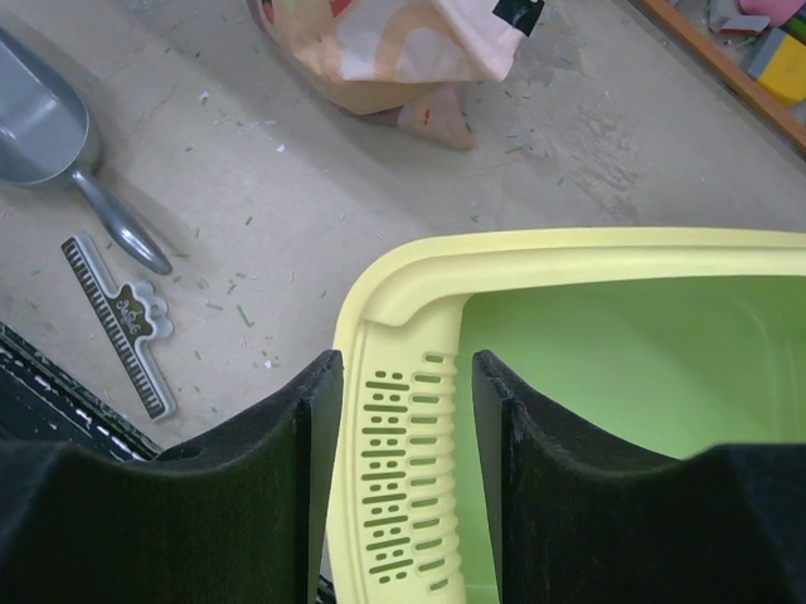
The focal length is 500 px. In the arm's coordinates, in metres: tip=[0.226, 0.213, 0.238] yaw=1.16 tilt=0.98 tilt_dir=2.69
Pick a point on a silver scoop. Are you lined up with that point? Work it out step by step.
Silver scoop: pixel (48, 132)
Spot straight below the gripper: (397, 356)
Error right in the image ~ -0.256 m
Error up in the image ~ 0.164 m
Image right, in the arm's axes = (cos(yaw), sin(yaw)) = (cos(1.16), sin(1.16)) = (0.399, 0.917)
Image up, in the arm's axes = (-sin(yaw), cos(yaw)) = (-0.917, 0.399)
Move = error right * image right + error up * image up = -0.256 * (0.399, 0.917) + 0.164 * (-0.917, 0.399) = (-0.253, -0.169) m
New position = tip + move = (0.226, 0.213) + (-0.253, -0.169) = (-0.027, 0.044) m
Length of the move = sqrt((-0.253)**2 + (-0.169)**2) = 0.304 m
Lined up (within 0.02 m)? 0.304 >= 0.02, so no
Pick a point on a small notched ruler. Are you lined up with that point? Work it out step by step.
Small notched ruler: pixel (130, 311)
Spot straight below the gripper: (397, 356)
Error right in the image ~ -0.190 m
Error up in the image ~ 0.032 m
Image right, in the arm's axes = (cos(yaw), sin(yaw)) = (cos(1.16), sin(1.16)) = (0.399, 0.917)
Image up, in the arm's axes = (-sin(yaw), cos(yaw)) = (-0.917, 0.399)
Move = error right * image right + error up * image up = -0.190 * (0.399, 0.917) + 0.032 * (-0.917, 0.399) = (-0.105, -0.161) m
New position = tip + move = (0.226, 0.213) + (-0.105, -0.161) = (0.121, 0.052) m
Length of the move = sqrt((-0.105)**2 + (-0.161)**2) = 0.192 m
Lined up (within 0.02 m)? 0.192 >= 0.02, so no
